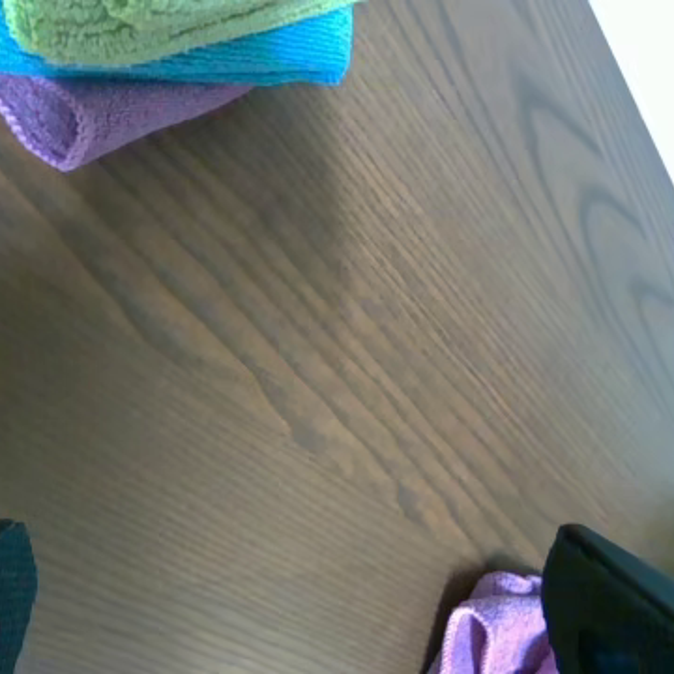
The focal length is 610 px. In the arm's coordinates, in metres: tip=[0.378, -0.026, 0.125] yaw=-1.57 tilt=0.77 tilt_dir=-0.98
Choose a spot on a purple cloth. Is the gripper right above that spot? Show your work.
Purple cloth: pixel (73, 118)
Spot straight below the gripper: (23, 420)
Error right in the image ≈ 0.009 m
Error up in the image ≈ 0.094 m
Image right, in the arm's axes = (cos(yaw), sin(yaw)) = (cos(-1.57), sin(-1.57)) = (0.001, -1.000)
Image up, in the arm's axes = (-sin(yaw), cos(yaw)) = (1.000, 0.001)
Move = error right · image right + error up · image up = 0.009 · (0.001, -1.000) + 0.094 · (1.000, 0.001) = (0.094, -0.009) m
Goal = tip + move = (0.378, -0.026) + (0.094, -0.009) = (0.472, -0.035) m
Length of the move = √(0.094² + (-0.009)²) = 0.094 m
Lined up (within 0.02 m)? 0.094 ≥ 0.02, so no
